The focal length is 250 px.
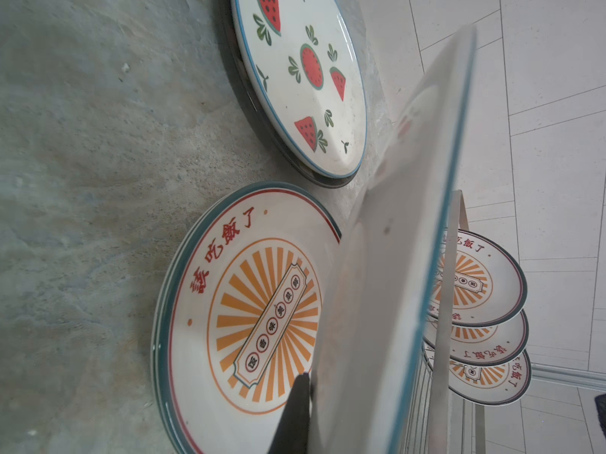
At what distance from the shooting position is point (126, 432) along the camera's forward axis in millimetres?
129

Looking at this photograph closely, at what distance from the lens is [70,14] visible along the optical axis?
0.138m

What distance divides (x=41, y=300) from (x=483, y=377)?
595 millimetres

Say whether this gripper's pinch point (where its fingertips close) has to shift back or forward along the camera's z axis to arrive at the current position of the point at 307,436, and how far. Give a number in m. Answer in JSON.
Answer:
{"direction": "back", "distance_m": 0.030}

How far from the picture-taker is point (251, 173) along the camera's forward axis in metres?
0.216

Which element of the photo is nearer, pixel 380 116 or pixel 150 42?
pixel 150 42

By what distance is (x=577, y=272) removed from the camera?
553 millimetres

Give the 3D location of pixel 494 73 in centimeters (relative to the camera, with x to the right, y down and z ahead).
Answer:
(34.1, -25.4, 45.2)

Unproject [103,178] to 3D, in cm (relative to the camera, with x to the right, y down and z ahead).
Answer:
(-10.4, -2.4, 13.8)

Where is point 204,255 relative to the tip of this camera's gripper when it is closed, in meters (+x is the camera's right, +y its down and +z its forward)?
(-0.060, -0.040, 0.058)

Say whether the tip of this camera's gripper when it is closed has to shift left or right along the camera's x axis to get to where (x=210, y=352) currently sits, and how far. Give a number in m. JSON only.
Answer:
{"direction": "left", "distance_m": 0.058}

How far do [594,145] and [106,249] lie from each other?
70.0cm

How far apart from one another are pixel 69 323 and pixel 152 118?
0.112 m

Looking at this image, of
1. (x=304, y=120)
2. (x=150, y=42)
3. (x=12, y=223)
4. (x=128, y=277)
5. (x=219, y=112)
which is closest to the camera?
(x=12, y=223)

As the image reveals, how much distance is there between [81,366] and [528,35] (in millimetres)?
651

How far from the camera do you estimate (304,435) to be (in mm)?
61

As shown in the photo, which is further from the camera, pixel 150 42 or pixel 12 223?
pixel 150 42

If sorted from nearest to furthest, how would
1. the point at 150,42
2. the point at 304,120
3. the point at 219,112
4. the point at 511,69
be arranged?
the point at 150,42, the point at 219,112, the point at 304,120, the point at 511,69

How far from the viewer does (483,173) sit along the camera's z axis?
543 mm

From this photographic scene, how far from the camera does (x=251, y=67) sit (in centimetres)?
18.5

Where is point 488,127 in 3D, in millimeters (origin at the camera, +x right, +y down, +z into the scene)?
(367, -182, 497)

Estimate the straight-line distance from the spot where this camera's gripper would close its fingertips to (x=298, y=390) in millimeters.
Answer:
13

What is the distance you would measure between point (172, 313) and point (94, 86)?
0.388ft

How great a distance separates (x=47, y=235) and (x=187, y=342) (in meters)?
0.078

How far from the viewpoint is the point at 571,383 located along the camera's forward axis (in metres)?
0.673

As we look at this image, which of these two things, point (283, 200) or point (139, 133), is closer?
point (139, 133)

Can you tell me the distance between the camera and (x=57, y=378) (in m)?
0.113
